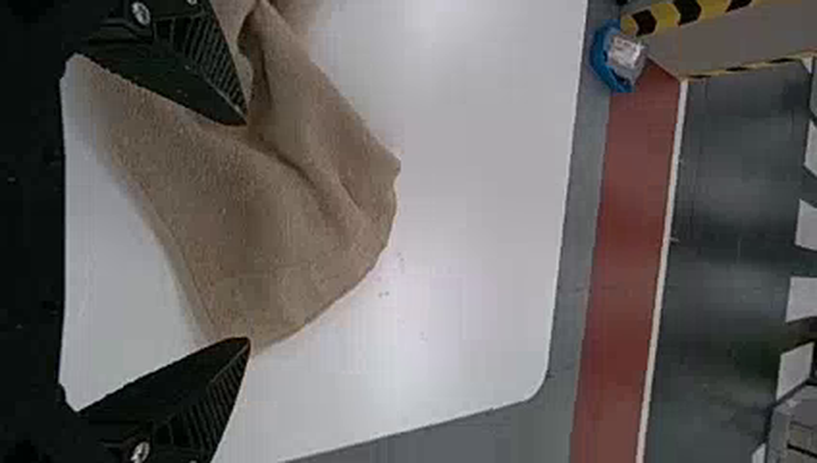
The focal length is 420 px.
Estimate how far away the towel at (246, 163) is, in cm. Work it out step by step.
Actual size ~ 15.3 cm
Endpoints: (149, 219), (349, 105)
Apparent size = sqrt((349 - 149)**2 + (219 - 105)**2) = 230 px
Depth = focal length * actual size / apparent size = 420 * 15.3 / 230 = 27.9 cm
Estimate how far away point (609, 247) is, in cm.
226.1
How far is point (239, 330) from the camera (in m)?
0.293
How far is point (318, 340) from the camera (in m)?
0.343
